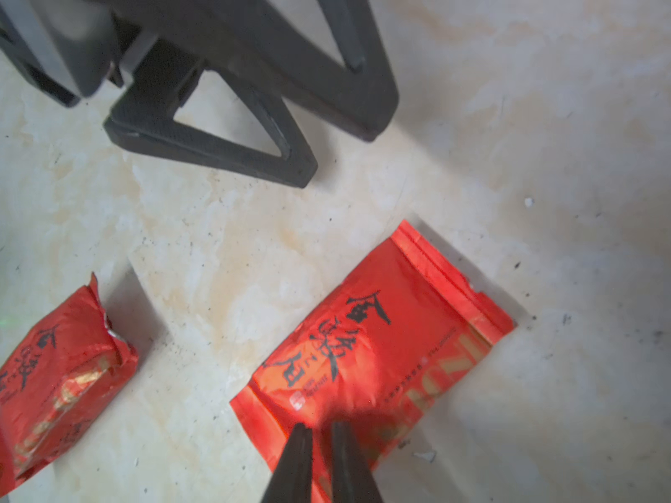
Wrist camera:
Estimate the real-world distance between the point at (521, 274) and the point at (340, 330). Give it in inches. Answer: 2.9 inches
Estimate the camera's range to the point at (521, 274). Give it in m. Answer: 0.113 meters
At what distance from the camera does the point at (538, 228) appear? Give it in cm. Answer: 11.6 centimeters
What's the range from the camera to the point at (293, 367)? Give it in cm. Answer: 9.8 centimeters
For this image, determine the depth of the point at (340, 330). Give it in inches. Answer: 3.9 inches
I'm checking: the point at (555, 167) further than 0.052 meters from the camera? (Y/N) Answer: Y
